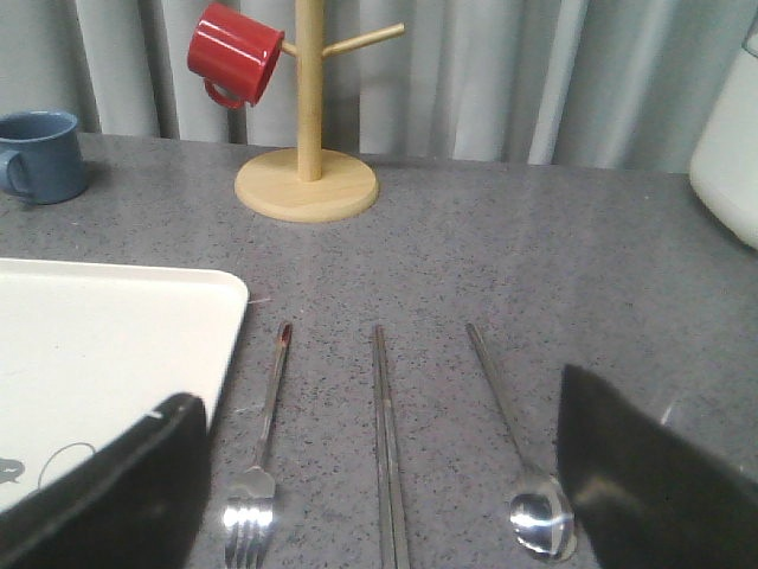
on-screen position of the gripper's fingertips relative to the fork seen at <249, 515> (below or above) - Above.
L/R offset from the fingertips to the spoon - Right: 3 inches.
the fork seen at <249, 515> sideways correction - Left: 3 inches.
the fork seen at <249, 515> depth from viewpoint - 12 inches.
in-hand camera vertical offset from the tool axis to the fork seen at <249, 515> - Down: 6 inches.
